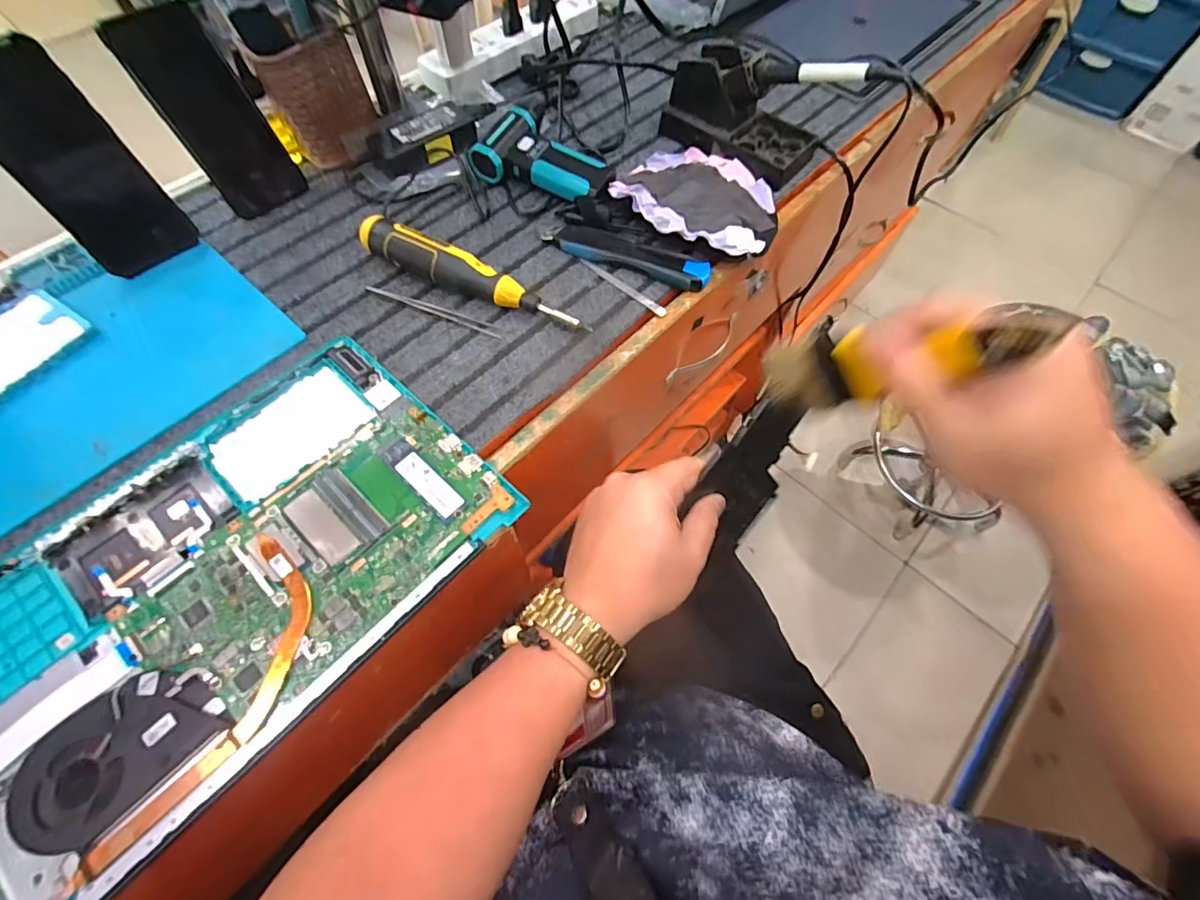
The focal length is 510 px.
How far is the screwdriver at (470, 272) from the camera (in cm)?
45.1
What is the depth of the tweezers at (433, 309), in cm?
45.7
